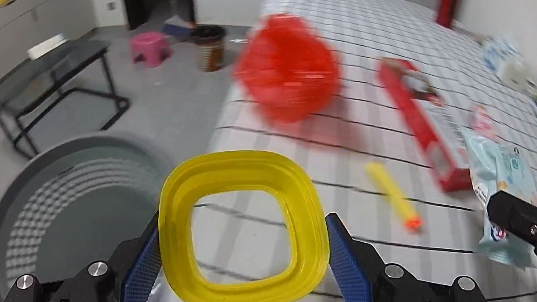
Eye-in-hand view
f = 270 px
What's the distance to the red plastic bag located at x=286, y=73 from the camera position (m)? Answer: 0.233 m
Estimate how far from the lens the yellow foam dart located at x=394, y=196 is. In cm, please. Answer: 19.7 cm
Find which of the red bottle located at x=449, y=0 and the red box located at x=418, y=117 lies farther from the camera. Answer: the red bottle
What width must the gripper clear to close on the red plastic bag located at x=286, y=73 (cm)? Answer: 9.3 cm
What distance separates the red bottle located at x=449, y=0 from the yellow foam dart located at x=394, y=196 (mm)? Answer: 822 mm
